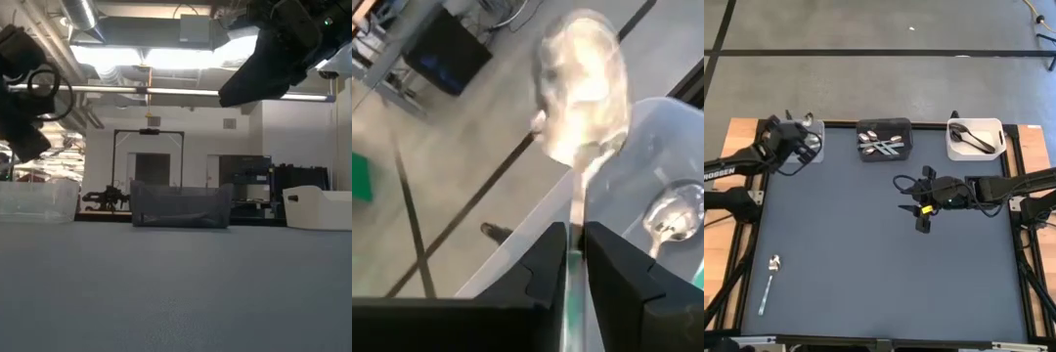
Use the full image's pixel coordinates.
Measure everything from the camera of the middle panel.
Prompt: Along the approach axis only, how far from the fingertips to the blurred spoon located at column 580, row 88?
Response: 0.6 inches along the approach axis.

